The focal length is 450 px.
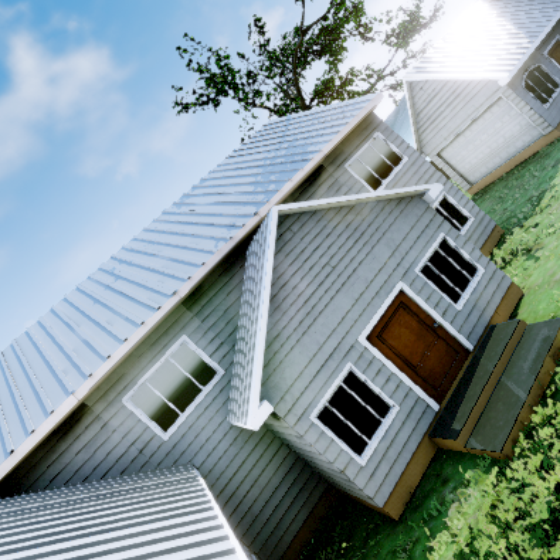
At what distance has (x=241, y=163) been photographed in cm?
1677

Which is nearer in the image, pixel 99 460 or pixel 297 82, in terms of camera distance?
pixel 99 460

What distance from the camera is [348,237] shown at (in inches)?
396

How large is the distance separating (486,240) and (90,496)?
42.4ft

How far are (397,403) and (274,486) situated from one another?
157 inches

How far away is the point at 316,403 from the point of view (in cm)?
899

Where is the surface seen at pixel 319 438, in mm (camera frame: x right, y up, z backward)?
(782, -2952, -8851)

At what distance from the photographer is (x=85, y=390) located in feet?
34.0

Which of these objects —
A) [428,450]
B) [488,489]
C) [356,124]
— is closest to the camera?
[488,489]

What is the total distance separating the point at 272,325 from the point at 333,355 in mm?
1384

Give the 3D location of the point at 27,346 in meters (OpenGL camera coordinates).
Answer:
(-7.39, -1.88, -14.23)

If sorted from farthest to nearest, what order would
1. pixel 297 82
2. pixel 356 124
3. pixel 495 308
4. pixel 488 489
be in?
pixel 297 82 > pixel 356 124 > pixel 495 308 > pixel 488 489

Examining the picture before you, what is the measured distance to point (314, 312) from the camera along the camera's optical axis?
31.0ft

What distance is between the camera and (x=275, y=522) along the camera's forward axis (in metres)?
11.2

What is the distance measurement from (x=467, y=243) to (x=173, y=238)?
8713 mm

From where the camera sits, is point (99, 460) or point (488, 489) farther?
point (99, 460)

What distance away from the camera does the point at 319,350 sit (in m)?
9.26

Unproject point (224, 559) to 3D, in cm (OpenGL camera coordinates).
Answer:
(-48, -250, -441)

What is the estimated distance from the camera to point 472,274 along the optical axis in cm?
1064

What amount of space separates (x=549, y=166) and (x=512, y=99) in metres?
3.55

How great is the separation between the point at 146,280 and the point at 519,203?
1306 cm

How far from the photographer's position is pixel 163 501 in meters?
7.16

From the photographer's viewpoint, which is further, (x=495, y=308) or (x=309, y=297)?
(x=495, y=308)
